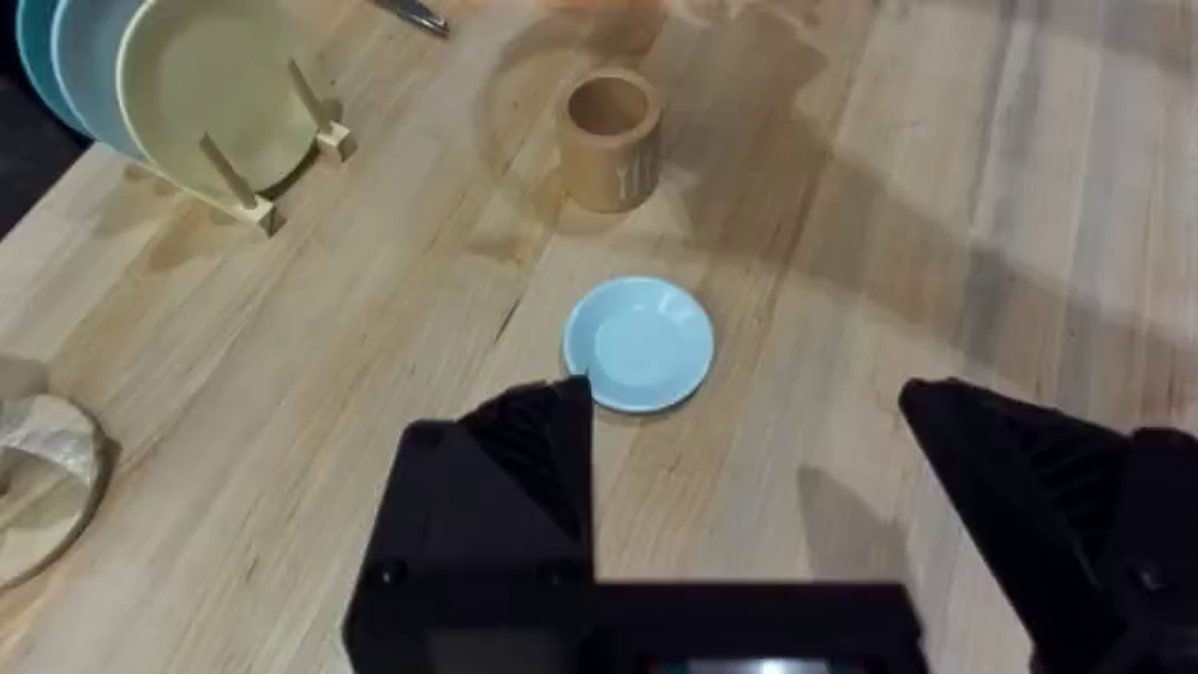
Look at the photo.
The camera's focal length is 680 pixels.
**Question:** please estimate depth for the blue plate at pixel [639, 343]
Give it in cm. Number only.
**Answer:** 36.5

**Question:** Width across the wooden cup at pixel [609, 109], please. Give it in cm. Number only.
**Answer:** 5.6

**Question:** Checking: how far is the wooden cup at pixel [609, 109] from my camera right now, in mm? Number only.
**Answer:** 395

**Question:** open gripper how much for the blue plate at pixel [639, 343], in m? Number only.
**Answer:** 0.077

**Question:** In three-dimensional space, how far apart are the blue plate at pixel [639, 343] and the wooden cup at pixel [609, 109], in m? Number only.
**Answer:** 0.139

